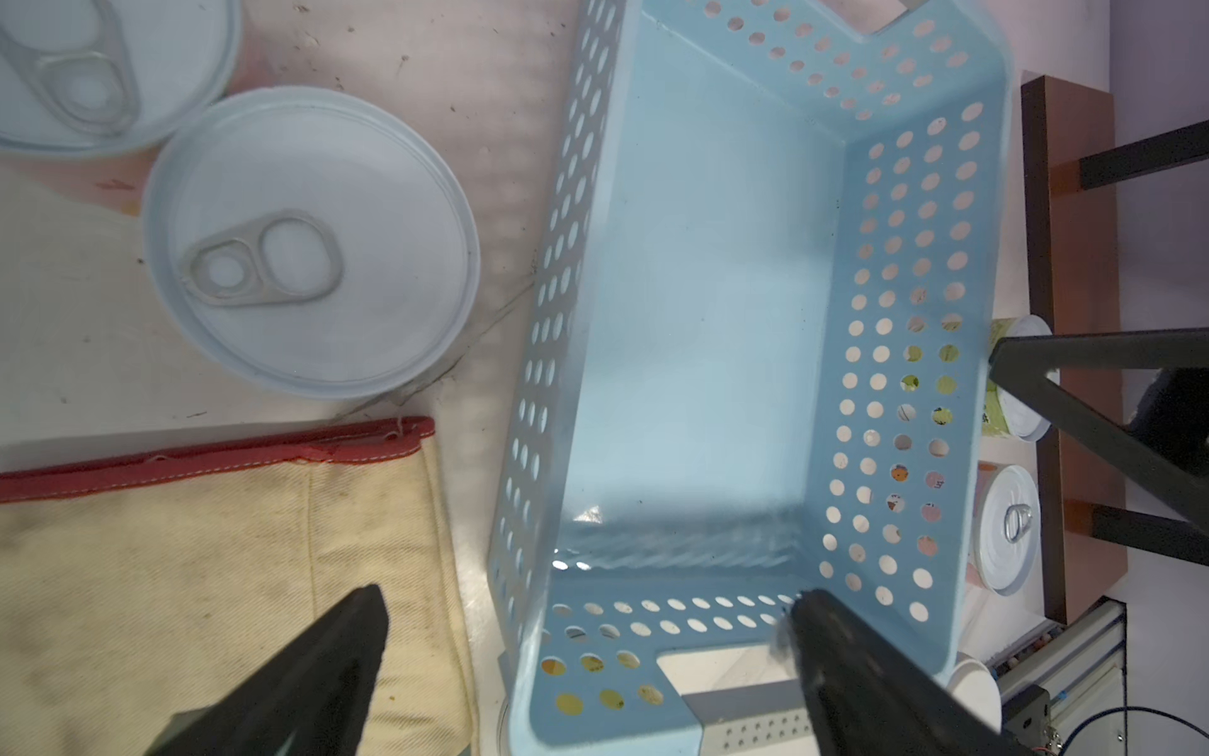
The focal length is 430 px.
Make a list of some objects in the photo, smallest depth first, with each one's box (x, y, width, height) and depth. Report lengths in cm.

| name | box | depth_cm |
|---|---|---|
| tin can | [142, 86, 338, 314] | 11.1 |
| beige cloth bag | [0, 418, 478, 338] | 13.3 |
| light blue plastic basket | [489, 0, 520, 756] | 25.0 |
| tin can | [967, 461, 73, 134] | 26.5 |

